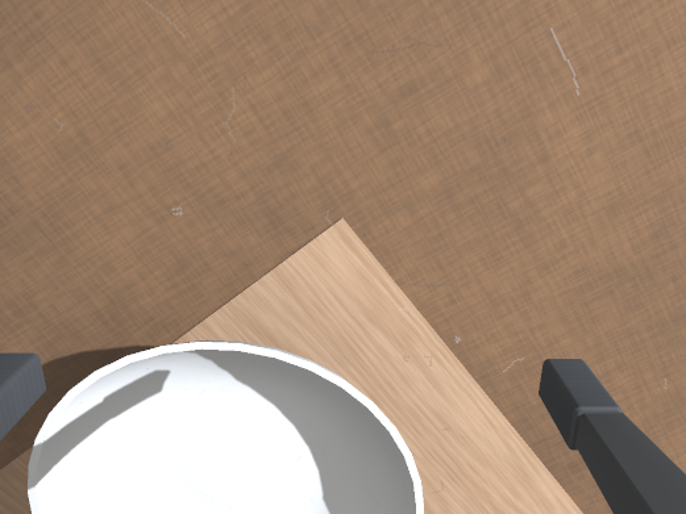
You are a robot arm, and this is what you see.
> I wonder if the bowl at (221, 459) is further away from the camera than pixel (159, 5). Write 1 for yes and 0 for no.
1
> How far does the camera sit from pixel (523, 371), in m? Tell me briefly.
Measured from the camera, pixel (523, 371) is 0.225 m away.
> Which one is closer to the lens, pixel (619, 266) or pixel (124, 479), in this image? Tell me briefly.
Depth-wise, of pixel (619, 266) and pixel (124, 479), the nearer is pixel (619, 266).
